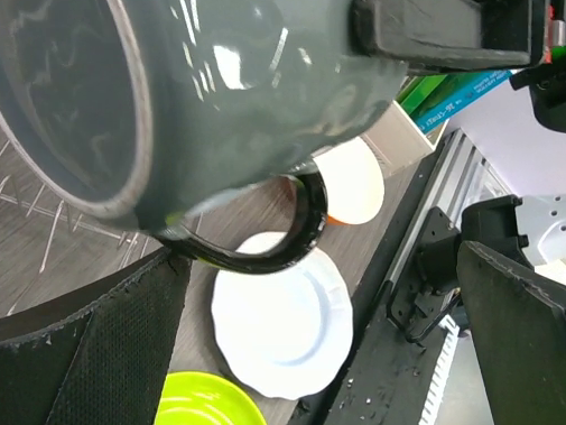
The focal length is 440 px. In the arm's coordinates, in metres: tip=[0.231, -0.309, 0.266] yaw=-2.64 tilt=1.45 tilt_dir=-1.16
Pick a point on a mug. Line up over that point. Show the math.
Mug: at (203, 56)
Where the gripper would land: (127, 356)
Gap right in the image ≈ -0.067 m (as if seen from straight overhead; perspective puts the point's pixel right of the landing spot)
Gap up in the image ≈ -0.002 m
Image right, in the arm's axes = (cos(yaw), sin(yaw)) = (cos(-2.64), sin(-2.64)) = (-0.877, -0.481)
Image up, in the arm's axes = (-sin(yaw), cos(yaw)) = (0.481, -0.877)
Move = gap right × image right + gap up × image up = -0.067 × (-0.877, -0.481) + (-0.002) × (0.481, -0.877) = (0.058, 0.034) m
Goal = tip + move = (0.231, -0.309) + (0.058, 0.034) = (0.289, -0.275) m
Distance to move = √(0.058² + 0.034²) = 0.067 m
Already lined up (within 0.02 m)? 0.067 ≥ 0.02, so no
